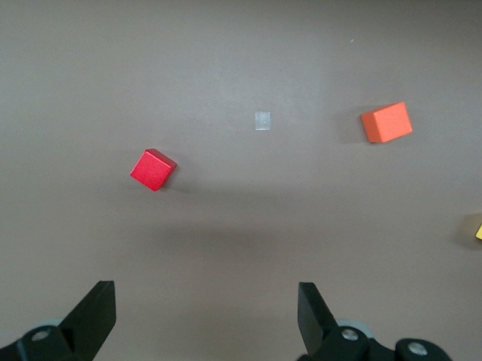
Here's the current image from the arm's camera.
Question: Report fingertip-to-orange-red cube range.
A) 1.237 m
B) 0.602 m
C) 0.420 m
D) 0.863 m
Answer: C)

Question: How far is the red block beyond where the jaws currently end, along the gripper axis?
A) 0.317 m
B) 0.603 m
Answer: A)

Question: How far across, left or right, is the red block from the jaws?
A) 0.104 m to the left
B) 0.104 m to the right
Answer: A)

